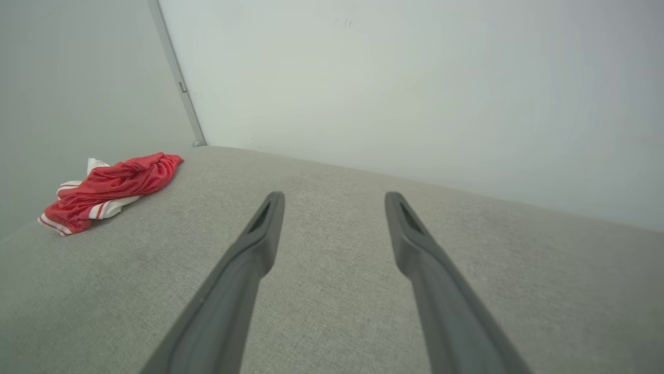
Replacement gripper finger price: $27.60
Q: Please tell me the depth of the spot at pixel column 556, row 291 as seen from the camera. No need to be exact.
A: ~235 mm
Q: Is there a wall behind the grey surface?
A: Yes, a pale wall rises behind the grey surface.
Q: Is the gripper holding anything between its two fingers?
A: No, nothing.
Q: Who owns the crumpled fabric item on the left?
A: I can't tell from the photo who owns it.
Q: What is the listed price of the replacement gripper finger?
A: The replacement gripper finger is listed at $27.60.
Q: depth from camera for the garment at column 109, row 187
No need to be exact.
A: ~373 mm
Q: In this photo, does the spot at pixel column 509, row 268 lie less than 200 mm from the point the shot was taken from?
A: no
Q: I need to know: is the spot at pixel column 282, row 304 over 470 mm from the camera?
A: no
